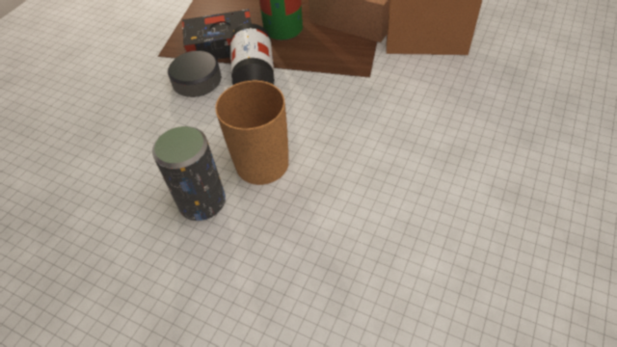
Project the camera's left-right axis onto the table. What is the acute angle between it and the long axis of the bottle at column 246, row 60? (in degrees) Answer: 83 degrees
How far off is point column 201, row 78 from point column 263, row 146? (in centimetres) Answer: 23.3 centimetres
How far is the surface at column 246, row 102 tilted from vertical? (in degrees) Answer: 2 degrees
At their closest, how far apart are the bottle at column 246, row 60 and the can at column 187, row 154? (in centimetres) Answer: 13.5 centimetres
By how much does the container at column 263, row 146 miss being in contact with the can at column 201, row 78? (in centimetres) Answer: 14.0 centimetres
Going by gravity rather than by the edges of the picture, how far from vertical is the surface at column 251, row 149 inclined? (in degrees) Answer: 2 degrees
